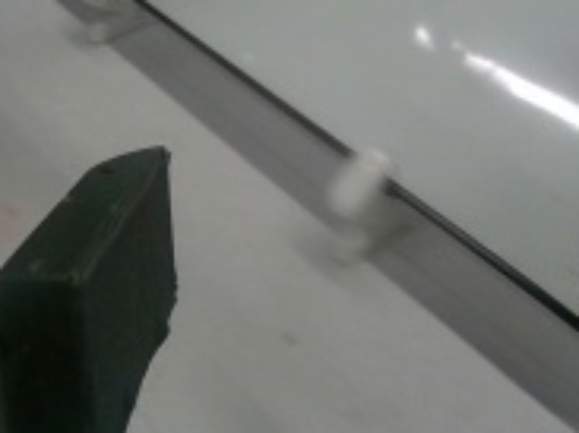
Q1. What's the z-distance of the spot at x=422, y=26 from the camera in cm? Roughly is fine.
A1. 21

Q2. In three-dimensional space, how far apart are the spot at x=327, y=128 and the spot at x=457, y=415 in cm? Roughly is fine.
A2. 9

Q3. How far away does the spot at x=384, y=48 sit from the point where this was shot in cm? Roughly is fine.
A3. 21

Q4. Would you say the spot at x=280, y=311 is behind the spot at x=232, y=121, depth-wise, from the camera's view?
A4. No.

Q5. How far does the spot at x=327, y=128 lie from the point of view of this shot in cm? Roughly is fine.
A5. 22

